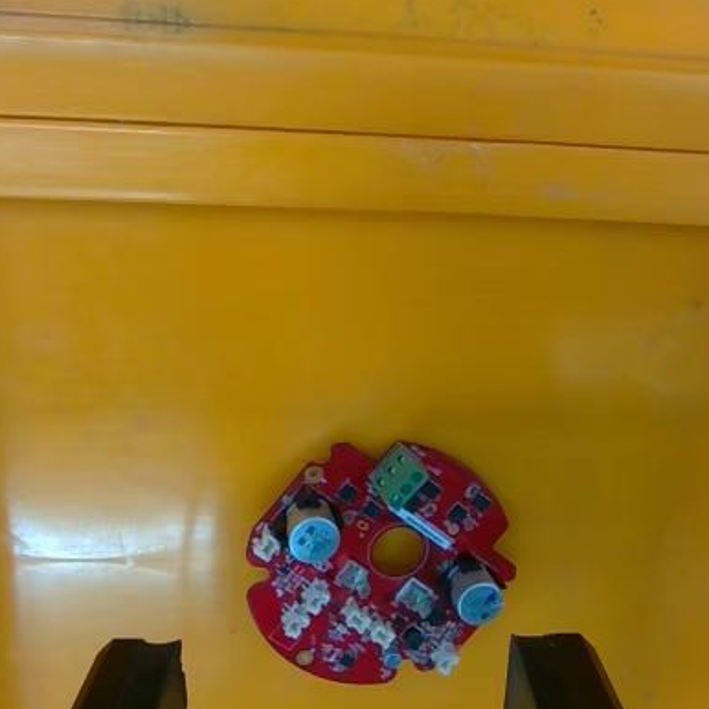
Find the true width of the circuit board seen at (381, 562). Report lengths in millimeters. 91 millimeters
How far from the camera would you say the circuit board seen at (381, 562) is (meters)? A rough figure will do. 0.25 meters
